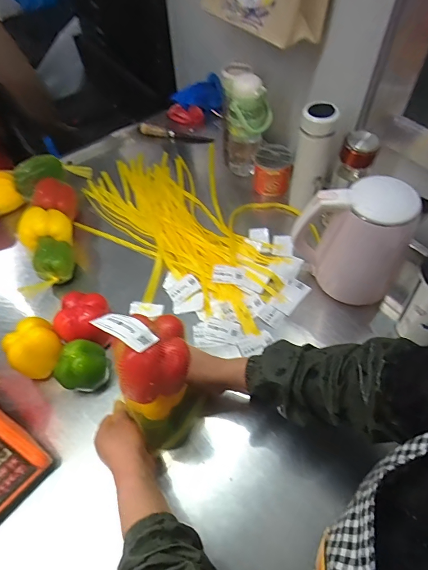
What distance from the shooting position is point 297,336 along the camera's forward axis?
66.6cm

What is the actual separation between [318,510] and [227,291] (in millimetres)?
379

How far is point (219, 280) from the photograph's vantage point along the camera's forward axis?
0.716 metres

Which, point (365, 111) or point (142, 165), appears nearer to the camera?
point (365, 111)

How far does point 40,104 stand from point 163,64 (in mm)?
412

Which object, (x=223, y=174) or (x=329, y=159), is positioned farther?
(x=223, y=174)

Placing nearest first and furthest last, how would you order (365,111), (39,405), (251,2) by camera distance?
(39,405), (251,2), (365,111)

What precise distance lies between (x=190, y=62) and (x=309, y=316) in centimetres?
90.0

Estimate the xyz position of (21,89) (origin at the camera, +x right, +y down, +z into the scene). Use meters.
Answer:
(-0.538, -0.546, 1.018)

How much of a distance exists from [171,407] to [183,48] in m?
1.075

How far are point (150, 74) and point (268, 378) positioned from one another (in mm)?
1146

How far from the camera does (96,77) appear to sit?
1.558m

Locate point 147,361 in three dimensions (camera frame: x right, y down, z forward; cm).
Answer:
(-7.1, 8.2, 38.9)

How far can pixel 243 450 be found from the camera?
0.559 metres

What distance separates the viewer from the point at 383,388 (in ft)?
1.291

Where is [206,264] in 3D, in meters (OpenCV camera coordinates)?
(-0.016, -0.043, 0.762)

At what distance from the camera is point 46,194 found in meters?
0.801

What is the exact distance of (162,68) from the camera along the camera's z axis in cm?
119.9

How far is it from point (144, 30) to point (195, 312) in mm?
967

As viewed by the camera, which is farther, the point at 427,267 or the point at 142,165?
the point at 142,165

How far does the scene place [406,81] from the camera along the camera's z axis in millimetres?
785

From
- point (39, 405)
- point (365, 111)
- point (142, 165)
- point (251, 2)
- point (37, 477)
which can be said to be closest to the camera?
point (37, 477)

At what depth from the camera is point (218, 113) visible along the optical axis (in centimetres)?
109.2
